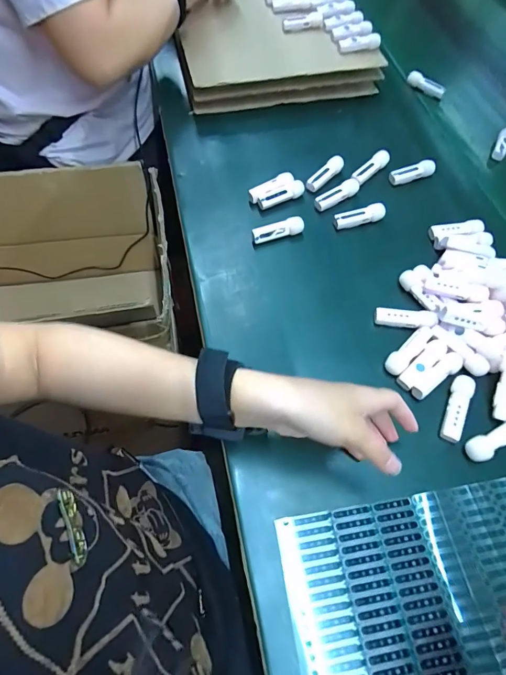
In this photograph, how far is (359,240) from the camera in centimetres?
48.7

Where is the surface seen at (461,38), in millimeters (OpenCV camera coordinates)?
(605, -866, 1149)

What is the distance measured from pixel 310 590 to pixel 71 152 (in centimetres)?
72.1

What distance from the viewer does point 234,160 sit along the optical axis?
55.0cm

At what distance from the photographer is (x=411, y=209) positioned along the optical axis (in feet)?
1.68

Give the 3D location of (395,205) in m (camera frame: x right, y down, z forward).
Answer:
(0.185, -0.171, 0.515)

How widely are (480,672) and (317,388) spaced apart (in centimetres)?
23.8

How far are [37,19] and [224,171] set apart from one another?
272mm

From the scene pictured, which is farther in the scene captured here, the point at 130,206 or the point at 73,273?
the point at 73,273

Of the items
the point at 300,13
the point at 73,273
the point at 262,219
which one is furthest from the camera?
the point at 73,273

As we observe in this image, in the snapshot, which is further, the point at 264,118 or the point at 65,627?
the point at 264,118

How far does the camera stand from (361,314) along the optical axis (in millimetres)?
440

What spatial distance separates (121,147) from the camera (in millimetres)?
692

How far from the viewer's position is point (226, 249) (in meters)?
0.47

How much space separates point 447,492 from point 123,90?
770 millimetres

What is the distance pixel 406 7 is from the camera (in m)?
1.16

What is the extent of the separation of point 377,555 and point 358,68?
0.64 meters

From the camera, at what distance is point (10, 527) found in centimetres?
16.1

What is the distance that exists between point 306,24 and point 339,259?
440 millimetres

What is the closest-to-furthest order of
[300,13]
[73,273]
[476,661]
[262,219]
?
[476,661] → [262,219] → [300,13] → [73,273]

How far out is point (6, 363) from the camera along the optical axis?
0.939 ft

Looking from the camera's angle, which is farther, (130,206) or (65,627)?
(130,206)

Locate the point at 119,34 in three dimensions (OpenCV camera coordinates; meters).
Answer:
(-0.161, -0.364, 0.477)
